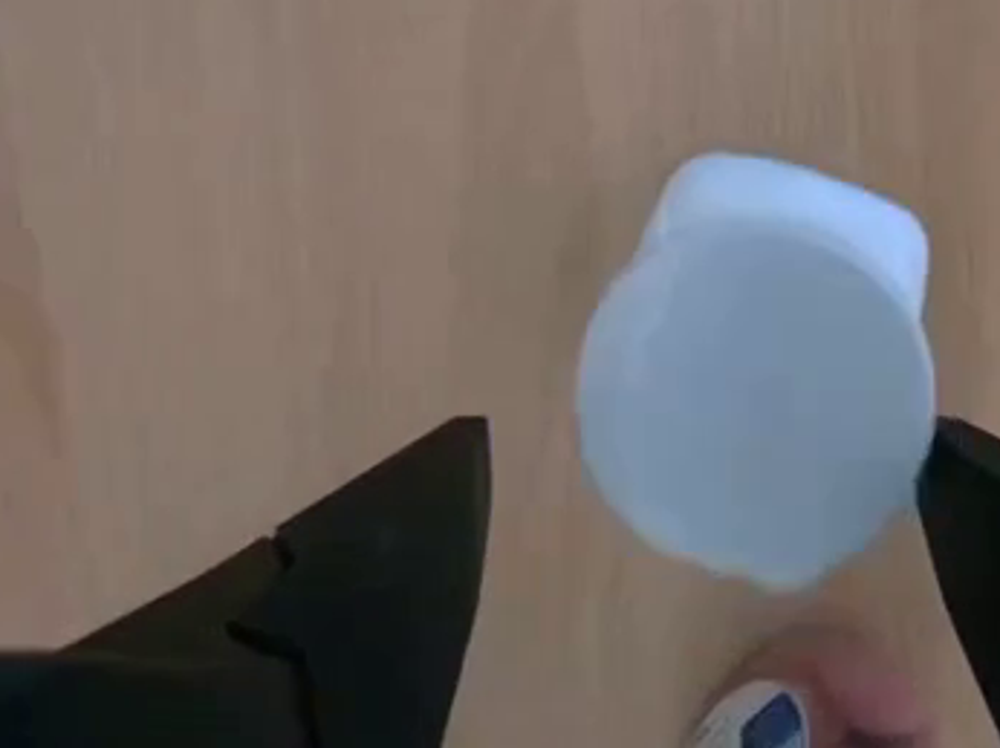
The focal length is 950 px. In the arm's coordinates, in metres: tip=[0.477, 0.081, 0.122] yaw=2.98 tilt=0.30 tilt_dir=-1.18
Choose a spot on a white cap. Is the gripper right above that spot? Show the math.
White cap: pixel (755, 371)
Where the gripper would land: (719, 451)
Offset right in the picture ~ 0.004 m
Offset up in the picture ~ 0.011 m
Picture right, in the arm's axes = (cos(yaw), sin(yaw)) = (cos(2.98), sin(2.98)) = (-0.987, 0.161)
Picture up, in the arm's axes = (-sin(yaw), cos(yaw)) = (-0.161, -0.987)
Move = offset right * picture right + offset up * picture up = 0.004 * (-0.987, 0.161) + 0.011 * (-0.161, -0.987) = (-0.006, -0.010) m
Target = tip + move = (0.477, 0.081) + (-0.006, -0.010) = (0.471, 0.071) m
Distance to move = sqrt((-0.006)**2 + (-0.010)**2) = 0.012 m
Lined up (within 0.02 m)? 0.012 < 0.02, so yes
